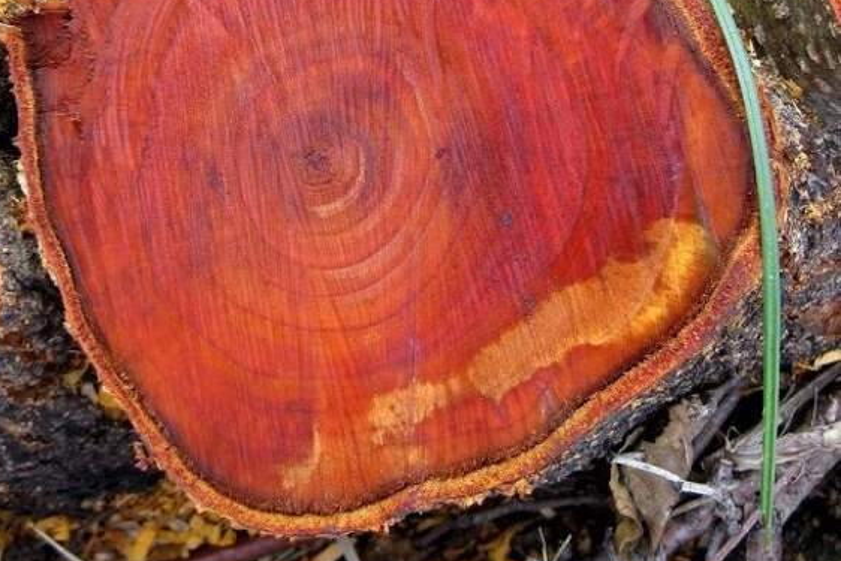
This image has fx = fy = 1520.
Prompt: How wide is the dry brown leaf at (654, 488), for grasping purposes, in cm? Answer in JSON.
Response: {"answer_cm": 1.9}

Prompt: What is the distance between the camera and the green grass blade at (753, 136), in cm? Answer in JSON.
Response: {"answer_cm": 32.0}

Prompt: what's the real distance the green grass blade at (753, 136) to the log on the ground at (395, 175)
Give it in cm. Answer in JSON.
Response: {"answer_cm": 7.8}

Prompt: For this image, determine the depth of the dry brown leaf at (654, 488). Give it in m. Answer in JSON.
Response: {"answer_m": 0.421}

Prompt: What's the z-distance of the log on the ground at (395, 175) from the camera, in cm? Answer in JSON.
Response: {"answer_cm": 33.8}

